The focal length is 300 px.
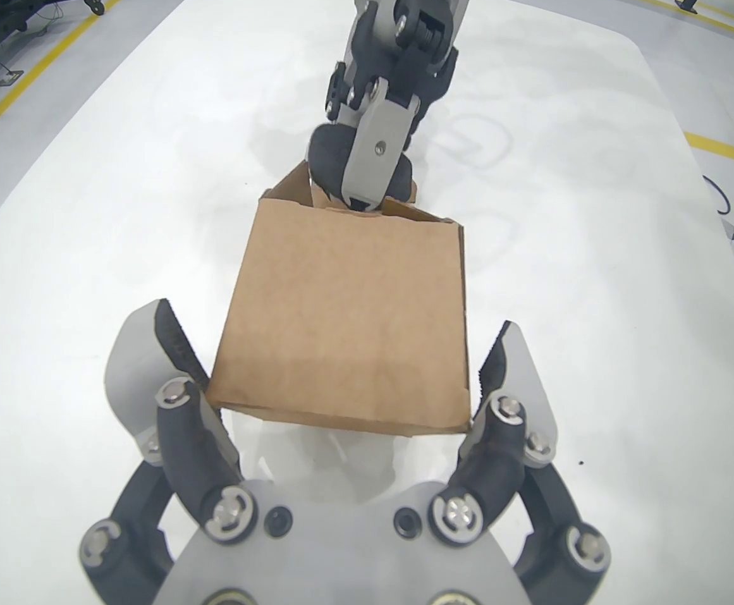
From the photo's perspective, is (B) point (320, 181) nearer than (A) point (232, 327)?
No

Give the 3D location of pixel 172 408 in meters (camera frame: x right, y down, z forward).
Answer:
(-0.047, 0.026, 0.069)

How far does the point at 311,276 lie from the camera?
0.107 m

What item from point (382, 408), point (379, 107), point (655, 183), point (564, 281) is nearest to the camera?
point (382, 408)

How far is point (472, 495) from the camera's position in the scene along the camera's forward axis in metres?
0.063

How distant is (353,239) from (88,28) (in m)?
2.491

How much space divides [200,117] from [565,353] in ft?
1.103

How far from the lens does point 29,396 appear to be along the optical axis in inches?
5.73

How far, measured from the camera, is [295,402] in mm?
87

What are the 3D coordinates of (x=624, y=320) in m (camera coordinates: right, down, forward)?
(0.178, 0.012, 0.212)

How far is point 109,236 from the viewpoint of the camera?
0.633 feet

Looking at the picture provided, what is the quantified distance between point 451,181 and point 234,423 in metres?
0.233

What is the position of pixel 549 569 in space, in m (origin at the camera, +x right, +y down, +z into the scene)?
(0.038, 0.056, 0.060)

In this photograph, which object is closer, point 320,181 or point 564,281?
point 320,181

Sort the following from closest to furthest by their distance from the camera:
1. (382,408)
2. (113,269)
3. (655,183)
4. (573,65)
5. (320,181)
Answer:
(382,408), (320,181), (113,269), (655,183), (573,65)

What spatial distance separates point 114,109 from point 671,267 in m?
0.488

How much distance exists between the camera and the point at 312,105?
26.8cm

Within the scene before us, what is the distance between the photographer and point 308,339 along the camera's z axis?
0.097 m

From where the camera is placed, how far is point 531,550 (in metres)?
0.068

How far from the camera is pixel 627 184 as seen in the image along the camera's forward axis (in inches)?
10.77

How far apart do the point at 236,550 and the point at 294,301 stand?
0.227 ft

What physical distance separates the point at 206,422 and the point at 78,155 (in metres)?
0.288

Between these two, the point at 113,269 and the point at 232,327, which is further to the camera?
the point at 113,269
